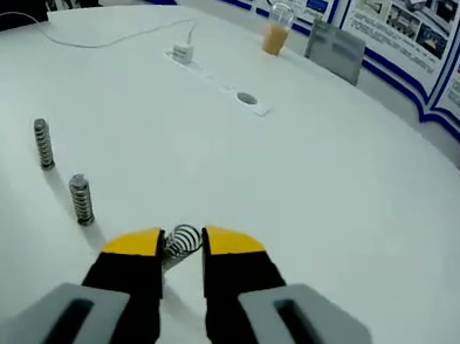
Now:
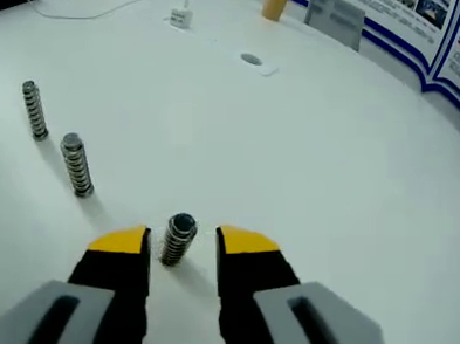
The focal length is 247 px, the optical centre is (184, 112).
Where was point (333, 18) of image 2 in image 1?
[334, 48]
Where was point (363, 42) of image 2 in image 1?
[362, 73]
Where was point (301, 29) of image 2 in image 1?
[300, 64]
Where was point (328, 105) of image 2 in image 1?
[318, 145]
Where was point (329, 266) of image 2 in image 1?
hidden
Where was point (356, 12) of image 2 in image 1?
[357, 42]
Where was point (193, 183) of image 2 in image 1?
[183, 218]
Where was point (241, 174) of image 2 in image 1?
[228, 212]
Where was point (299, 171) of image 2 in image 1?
[282, 210]
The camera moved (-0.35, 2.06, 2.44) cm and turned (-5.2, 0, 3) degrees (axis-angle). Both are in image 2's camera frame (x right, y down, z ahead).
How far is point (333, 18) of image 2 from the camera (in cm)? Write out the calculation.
In image 1: (334, 48)
Lens distortion: too large to triangulate
Estimated depth ≈ 130.9 cm
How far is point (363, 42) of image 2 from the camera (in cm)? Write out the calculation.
In image 1: (362, 73)
Lens distortion: too large to triangulate
Estimated depth ≈ 152.4 cm
